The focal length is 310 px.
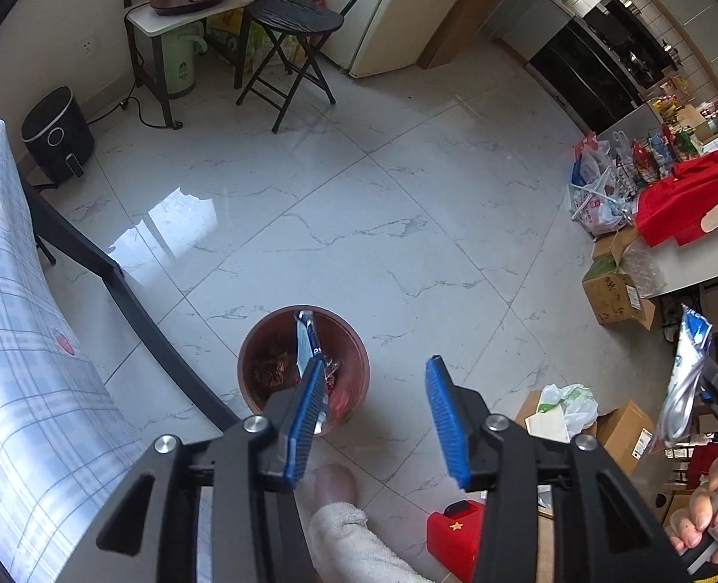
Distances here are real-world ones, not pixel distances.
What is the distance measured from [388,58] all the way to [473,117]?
0.558m

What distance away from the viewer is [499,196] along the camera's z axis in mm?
1254

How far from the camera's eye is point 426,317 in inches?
38.46

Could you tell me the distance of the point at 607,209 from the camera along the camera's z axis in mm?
1263

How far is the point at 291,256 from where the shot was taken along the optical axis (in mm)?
888

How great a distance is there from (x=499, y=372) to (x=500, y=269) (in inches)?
16.10

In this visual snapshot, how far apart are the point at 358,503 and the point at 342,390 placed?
412 millimetres

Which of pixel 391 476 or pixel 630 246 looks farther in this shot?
pixel 630 246

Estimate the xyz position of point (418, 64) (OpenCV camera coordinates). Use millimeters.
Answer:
(309, -1261, 1335)

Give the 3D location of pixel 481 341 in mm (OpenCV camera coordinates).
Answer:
(433, 178, 1023)

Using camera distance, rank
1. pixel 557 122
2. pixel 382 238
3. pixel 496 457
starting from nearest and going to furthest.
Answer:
pixel 496 457 → pixel 382 238 → pixel 557 122

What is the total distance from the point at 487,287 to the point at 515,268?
202 mm

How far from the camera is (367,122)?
3.646 feet

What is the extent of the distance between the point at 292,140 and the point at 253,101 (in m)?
0.259

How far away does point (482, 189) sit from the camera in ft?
4.007

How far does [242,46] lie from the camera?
0.779m

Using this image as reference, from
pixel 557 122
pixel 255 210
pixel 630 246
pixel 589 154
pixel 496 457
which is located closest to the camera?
pixel 496 457

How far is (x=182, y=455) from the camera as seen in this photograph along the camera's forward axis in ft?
0.227

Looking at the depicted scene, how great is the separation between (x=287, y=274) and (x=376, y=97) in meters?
0.909

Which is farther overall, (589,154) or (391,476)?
(589,154)

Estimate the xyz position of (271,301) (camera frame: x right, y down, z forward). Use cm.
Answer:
(-24.6, 2.8, 83.8)

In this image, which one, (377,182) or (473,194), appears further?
(473,194)

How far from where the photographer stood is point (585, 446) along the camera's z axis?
0.199ft
